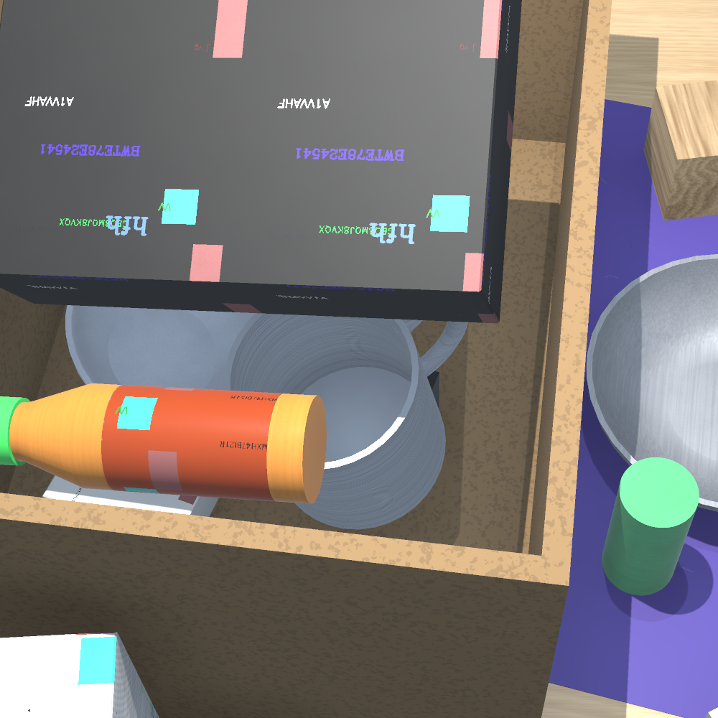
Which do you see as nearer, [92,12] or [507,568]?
[507,568]

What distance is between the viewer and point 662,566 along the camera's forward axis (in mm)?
696

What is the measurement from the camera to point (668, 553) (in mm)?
684

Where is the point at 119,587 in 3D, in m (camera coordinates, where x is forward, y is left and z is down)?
(0.556, 0.093, 0.089)

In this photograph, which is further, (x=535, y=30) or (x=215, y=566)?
(x=535, y=30)

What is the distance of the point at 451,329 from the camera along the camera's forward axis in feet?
2.310

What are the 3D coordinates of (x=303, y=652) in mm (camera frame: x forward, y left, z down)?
(587, 23, 121)

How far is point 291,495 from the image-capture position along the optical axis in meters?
0.591

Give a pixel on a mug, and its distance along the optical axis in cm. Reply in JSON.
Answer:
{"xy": [355, 405], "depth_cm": 73.8}

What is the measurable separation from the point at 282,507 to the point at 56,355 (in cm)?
16.5

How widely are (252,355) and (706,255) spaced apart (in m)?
0.273

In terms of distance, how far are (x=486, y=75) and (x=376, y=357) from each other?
7.94 inches

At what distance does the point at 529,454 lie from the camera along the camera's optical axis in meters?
0.766

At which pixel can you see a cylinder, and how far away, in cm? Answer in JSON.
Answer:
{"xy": [649, 525], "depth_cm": 65.8}

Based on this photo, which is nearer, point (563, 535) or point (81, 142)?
point (563, 535)

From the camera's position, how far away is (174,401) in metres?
0.599

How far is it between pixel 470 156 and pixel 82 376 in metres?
0.248

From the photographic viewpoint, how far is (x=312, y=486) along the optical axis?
23.70 inches

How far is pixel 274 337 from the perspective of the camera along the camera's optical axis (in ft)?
2.233
